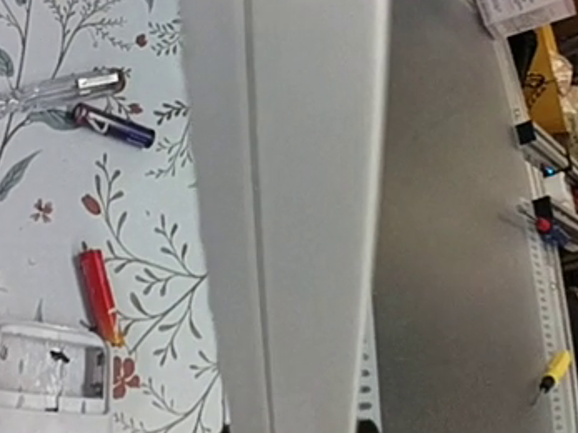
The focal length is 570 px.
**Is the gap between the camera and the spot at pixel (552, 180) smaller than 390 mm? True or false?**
false

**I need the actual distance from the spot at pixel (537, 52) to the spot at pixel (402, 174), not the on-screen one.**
833 mm

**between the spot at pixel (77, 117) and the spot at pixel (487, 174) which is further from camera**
the spot at pixel (487, 174)

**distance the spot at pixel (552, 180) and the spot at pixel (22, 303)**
736 mm

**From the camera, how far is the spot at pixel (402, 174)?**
460 mm

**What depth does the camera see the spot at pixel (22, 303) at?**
217 mm

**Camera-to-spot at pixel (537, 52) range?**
1098 mm

